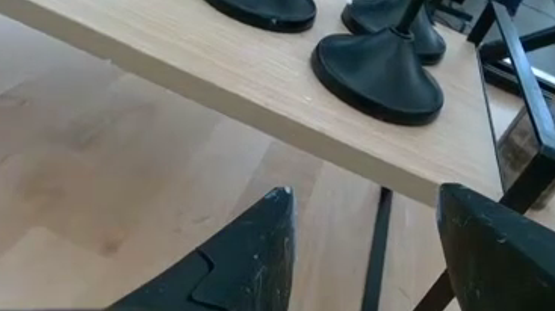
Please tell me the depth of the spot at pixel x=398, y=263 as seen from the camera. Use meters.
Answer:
The spot at pixel x=398, y=263 sits about 0.360 meters away.
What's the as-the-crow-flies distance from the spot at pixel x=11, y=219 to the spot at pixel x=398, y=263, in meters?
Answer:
0.252 meters
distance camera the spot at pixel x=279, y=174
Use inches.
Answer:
It's roughly 15.5 inches from the lens.
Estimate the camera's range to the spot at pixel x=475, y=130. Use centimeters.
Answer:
It's roughly 23.1 centimeters from the lens.
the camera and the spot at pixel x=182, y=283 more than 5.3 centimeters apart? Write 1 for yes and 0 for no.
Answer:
1
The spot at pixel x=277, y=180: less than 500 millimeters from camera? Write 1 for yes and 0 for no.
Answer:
1
